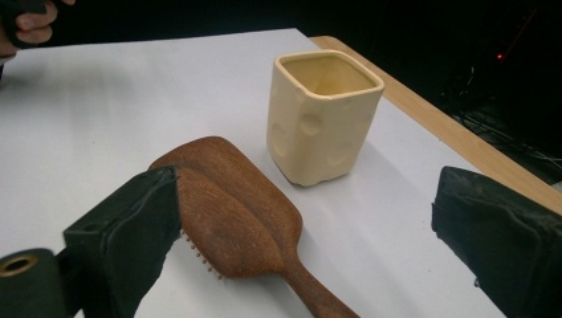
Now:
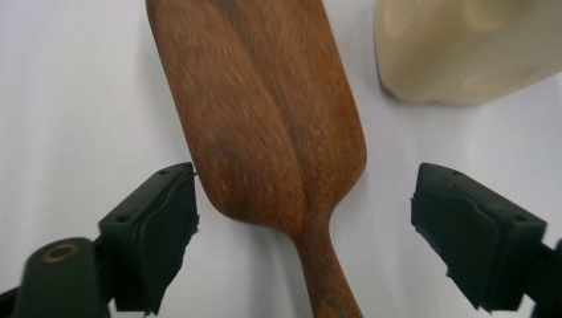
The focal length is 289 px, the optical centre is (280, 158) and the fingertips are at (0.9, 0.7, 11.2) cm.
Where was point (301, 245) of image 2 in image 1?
[288, 274]
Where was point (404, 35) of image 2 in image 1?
[288, 152]
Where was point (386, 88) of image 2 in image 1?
[294, 183]
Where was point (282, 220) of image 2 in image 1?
[269, 262]
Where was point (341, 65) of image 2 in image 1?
[263, 174]
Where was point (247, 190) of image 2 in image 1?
[241, 252]
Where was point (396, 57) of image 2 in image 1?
[290, 164]
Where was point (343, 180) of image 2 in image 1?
[294, 228]
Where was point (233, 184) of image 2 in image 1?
[232, 252]
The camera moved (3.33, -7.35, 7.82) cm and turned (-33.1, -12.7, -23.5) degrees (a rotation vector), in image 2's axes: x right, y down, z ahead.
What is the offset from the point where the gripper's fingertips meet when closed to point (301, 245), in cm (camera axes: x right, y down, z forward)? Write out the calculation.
Same point in image 1: (288, 274)
Lens distortion: small
With the camera's turn undone = (288, 274) rotated by (33.1, 12.7, 23.5) degrees = (339, 112)
Shift in y = 112 − 245 = -133 px
Pixels from centre = 112 − 158 = -46 px
Depth = (focal length × move down − pixels from centre × move ahead) ÷ shift = (289 × (-7.35) − (-46) × 7.82) ÷ (-133) = (-2124.15 − (-359.72)) ÷ (-133) = -1764.43 ÷ (-133) = 13.3 cm
Right of the camera = (x − centre x) × depth ÷ focal length = (301 − 280) × 13.3 ÷ 289 = 1.0 cm
Down from the camera = (y − centre y) × depth ÷ focal length = (245 − 158) × 13.3 ÷ 289 = 4.0 cm
Offset = (right, down, depth) − fingertips = (1.0, 4.0, 13.3) − (0.9, 0.7, 11.2) = (0.1, 3.3, 2.1) cm
Would closing now pinch that exact spot? no
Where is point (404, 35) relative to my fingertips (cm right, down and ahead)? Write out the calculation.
Same point in image 1: (288, 152)
Lens distortion: small
With the camera's turn undone = (288, 152) rotated by (33.1, 12.7, 23.5) degrees = (405, -17)
Shift in y = -17 − 35 = -52 px
Pixels from centre = -17 − 158 = -175 px
Depth = (focal length × move down − pixels from centre × move ahead) ÷ shift = (289 × (-7.35) − (-175) × 7.82) ÷ (-52) = (-2124.15 − (-1368.5)) ÷ (-52) = -755.65 ÷ (-52) = 14.5 cm
Right of the camera = (x − centre x) × depth ÷ focal length = (404 − 280) × 14.5 ÷ 289 = 6.2 cm
Down from the camera = (y − centre y) × depth ÷ focal length = (35 − 158) × 14.5 ÷ 289 = -6.2 cm
Offset = (right, down, depth) − fingertips = (6.2, -6.2, 14.5) − (0.9, 0.7, 11.2) = (5.3, -6.9, 3.3) cm
Would closing now pinch that exact spot? no
